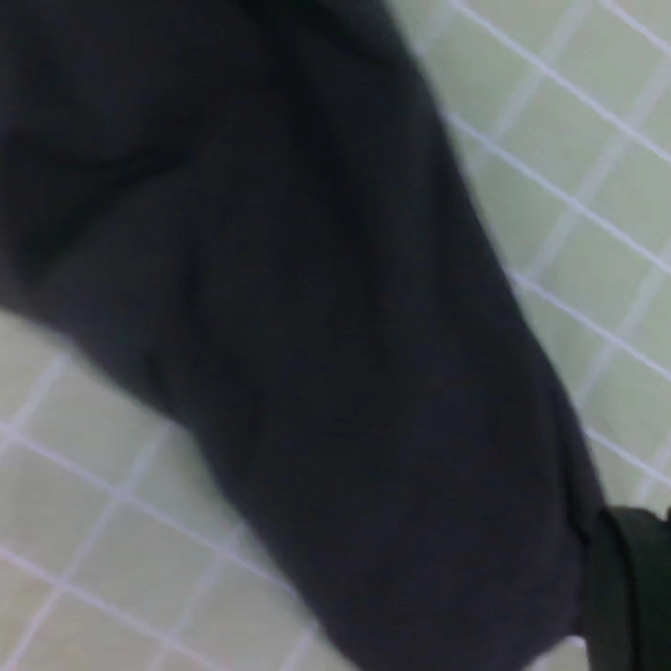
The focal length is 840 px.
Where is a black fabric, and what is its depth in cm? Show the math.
Location: (162, 166)
Edges: (107, 371), (399, 38)
Apparent size = sqrt((399 - 107)^2 + (371 - 38)^2) = 443 px
Physical size: about 16.2 cm
Distance from the camera = focal length * physical size / apparent size = 840 * 16.2 / 443 = 30.7 cm
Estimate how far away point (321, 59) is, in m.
0.309
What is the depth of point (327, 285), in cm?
31.7
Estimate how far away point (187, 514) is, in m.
0.332
